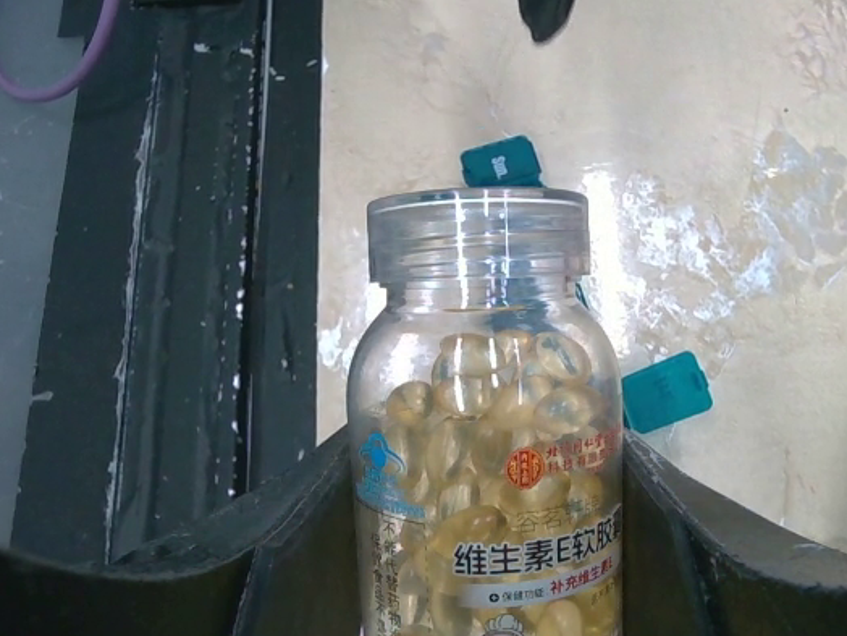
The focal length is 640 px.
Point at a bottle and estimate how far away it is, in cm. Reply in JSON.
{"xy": [487, 381], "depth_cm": 9.9}
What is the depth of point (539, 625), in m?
0.100
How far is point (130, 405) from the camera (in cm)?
33.0
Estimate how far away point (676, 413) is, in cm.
28.5
